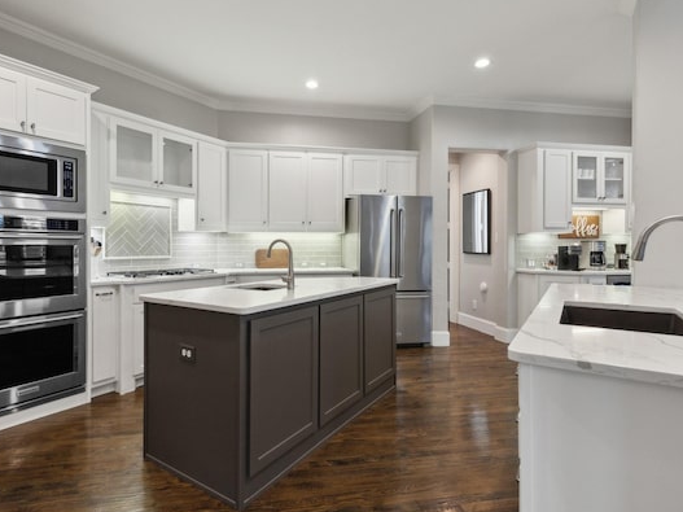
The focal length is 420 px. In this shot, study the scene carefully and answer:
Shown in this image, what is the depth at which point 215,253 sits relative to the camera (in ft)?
15.9

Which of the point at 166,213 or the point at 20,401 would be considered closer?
the point at 20,401

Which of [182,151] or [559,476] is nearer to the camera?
[559,476]

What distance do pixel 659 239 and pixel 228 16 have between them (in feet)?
10.9

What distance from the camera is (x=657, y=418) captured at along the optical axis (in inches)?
38.8

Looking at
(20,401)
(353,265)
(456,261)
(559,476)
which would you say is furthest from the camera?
(456,261)

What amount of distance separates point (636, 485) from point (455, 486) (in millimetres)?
1308

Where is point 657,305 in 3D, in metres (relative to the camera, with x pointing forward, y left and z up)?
(1.98, -1.40, -0.22)

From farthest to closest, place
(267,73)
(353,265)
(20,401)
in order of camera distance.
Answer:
(353,265), (267,73), (20,401)

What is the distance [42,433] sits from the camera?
2.56 m

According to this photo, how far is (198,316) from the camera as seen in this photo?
79.7 inches

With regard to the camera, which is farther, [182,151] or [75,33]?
[182,151]

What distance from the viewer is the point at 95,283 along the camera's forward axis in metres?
3.12

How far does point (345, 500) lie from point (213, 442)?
681 mm

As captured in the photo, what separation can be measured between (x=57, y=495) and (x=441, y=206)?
4.41 m

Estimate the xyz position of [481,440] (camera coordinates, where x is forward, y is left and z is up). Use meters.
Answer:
(2.66, -0.85, -1.13)

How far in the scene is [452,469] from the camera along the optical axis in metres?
2.31

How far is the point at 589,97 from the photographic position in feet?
17.0

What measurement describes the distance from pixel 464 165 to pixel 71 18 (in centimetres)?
532

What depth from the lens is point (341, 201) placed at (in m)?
5.12

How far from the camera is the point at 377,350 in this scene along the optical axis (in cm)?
326

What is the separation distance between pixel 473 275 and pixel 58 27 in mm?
5596

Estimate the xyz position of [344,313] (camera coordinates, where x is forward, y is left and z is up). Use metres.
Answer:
(2.75, -0.01, -0.37)
